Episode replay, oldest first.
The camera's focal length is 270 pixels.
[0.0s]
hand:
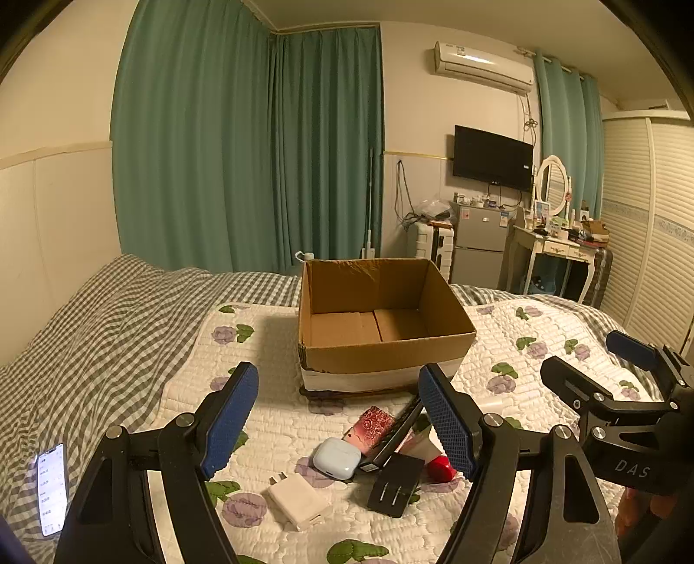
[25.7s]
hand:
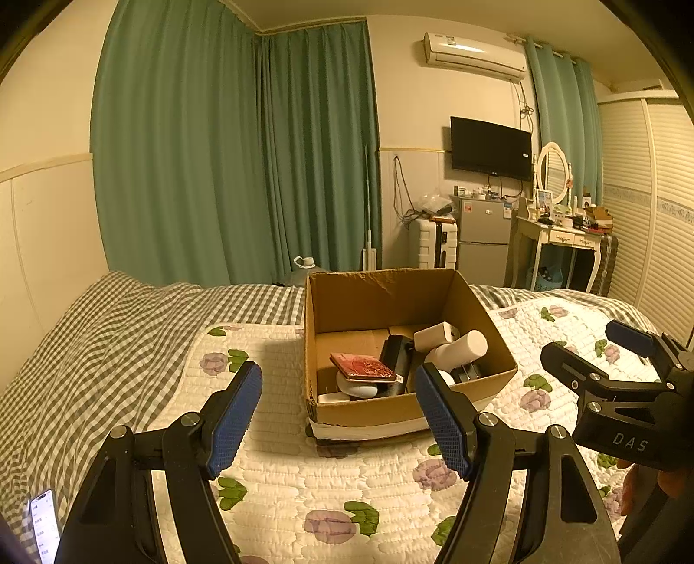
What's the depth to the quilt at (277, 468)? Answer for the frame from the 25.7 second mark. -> 23.2 centimetres
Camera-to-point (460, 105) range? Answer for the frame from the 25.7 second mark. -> 150.5 centimetres
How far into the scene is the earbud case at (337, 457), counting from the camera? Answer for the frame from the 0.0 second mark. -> 25.2 centimetres
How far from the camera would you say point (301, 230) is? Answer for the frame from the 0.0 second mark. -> 228.4 centimetres
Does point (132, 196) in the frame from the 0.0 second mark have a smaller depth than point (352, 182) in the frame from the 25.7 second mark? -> yes
